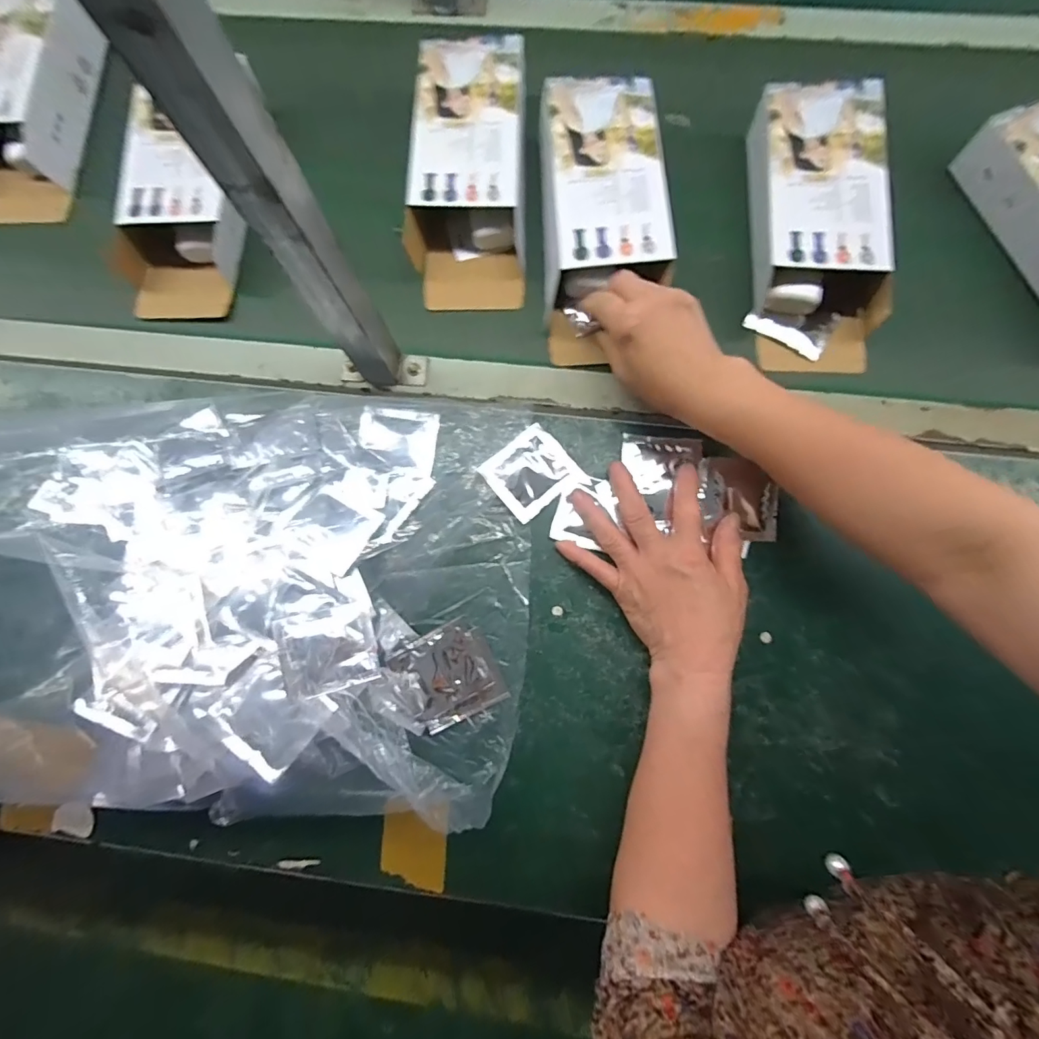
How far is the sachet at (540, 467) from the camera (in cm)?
42.5
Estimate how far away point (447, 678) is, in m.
0.385
